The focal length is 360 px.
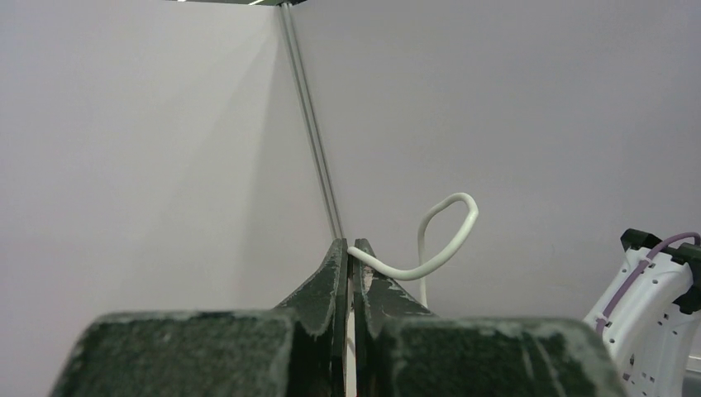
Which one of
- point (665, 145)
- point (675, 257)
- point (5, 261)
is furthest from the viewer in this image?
point (665, 145)

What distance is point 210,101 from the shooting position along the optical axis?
31.08 inches

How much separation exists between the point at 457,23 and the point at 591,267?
2.062 feet

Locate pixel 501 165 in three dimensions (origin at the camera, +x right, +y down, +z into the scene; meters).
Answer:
(0.339, -0.079, 0.831)

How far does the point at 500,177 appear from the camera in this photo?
841 mm

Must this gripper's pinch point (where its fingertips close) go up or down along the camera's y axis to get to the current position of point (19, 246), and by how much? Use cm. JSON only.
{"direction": "down", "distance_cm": 5.2}

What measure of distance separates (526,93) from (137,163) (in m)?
0.788

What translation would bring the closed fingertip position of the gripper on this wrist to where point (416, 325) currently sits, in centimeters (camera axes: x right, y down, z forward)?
(0.7, -0.7, -11.7)

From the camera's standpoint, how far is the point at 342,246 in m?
0.133

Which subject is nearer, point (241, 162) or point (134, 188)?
point (134, 188)

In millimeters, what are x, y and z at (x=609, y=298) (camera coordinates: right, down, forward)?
(322, 125, 450)

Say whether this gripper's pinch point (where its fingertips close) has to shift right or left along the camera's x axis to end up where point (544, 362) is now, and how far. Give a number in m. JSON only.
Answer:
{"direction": "right", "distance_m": 0.018}

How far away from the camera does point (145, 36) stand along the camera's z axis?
2.220 feet

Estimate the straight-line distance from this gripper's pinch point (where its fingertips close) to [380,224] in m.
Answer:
0.922

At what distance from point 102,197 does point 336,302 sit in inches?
27.20

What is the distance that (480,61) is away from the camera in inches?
30.27

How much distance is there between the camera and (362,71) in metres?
0.912

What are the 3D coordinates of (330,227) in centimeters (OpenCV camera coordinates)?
(-8.3, 9.0, 114.4)

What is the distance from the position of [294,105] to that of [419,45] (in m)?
0.382

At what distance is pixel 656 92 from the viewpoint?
0.644 metres

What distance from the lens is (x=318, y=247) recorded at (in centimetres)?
109.8

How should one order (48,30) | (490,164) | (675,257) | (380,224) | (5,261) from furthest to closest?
(380,224)
(490,164)
(48,30)
(5,261)
(675,257)

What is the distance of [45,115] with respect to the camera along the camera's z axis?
55.2 centimetres

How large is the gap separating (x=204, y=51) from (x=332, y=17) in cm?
32.7

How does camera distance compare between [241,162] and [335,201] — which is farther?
[335,201]

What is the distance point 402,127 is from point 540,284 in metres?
0.527

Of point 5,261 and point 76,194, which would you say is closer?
point 5,261
